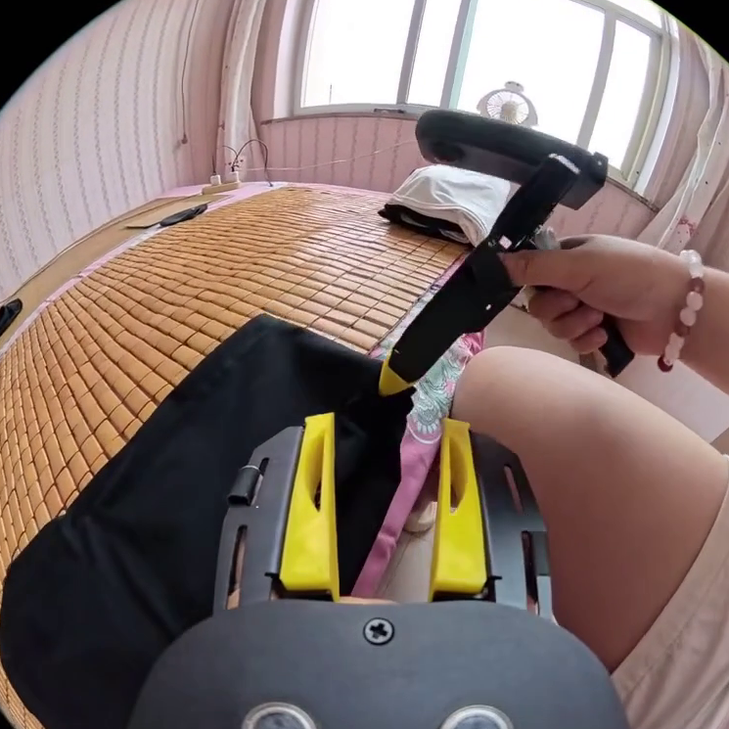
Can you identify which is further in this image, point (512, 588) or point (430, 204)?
point (430, 204)

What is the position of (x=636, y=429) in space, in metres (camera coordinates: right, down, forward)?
(0.214, 0.040, 0.145)

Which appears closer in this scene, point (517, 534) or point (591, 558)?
point (517, 534)

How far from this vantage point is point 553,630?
3.0cm

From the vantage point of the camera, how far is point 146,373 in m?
0.300

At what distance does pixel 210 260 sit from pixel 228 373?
0.407m

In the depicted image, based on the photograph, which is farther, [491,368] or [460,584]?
[491,368]

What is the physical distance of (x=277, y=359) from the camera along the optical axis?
294mm

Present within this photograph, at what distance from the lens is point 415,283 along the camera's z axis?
1.545ft

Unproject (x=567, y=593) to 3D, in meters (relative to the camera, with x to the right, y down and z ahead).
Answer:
(0.155, 0.168, 0.123)

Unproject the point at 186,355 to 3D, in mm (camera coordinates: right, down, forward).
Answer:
(-231, -20, 321)

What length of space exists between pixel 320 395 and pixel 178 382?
18.0cm

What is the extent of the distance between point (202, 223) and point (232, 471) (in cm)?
89.5

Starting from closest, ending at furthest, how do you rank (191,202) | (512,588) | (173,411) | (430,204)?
(512,588) < (173,411) < (430,204) < (191,202)

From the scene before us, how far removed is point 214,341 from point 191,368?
0.050 meters

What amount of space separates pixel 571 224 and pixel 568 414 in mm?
1499

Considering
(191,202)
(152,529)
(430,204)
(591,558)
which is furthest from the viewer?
(191,202)

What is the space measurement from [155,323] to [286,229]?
42.3cm

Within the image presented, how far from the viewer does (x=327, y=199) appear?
0.945 meters

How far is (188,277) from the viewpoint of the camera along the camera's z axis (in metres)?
0.489

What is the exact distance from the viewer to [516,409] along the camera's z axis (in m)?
0.226

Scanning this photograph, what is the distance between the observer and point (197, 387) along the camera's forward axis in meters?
0.261

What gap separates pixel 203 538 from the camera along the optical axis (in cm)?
16.3
